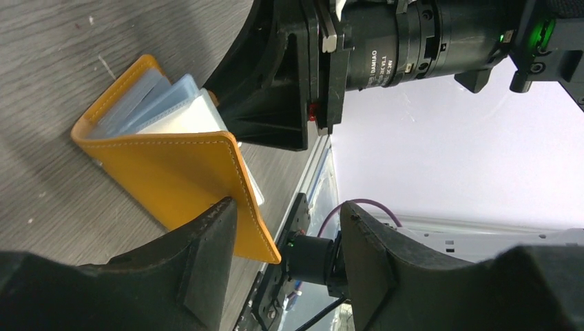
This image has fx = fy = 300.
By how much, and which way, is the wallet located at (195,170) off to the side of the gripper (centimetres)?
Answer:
left 4.2 centimetres
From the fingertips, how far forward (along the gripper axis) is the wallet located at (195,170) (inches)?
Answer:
0.2 inches
